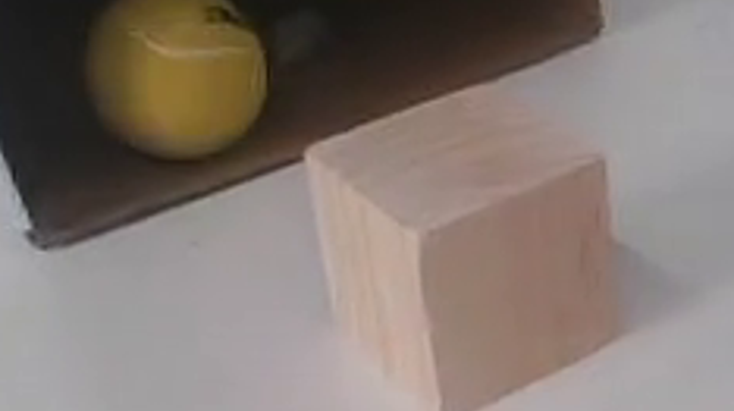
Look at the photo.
the cube at (462, 214) real width: 0.085 meters
front-most of the cube at (462, 214), the ball: The cube
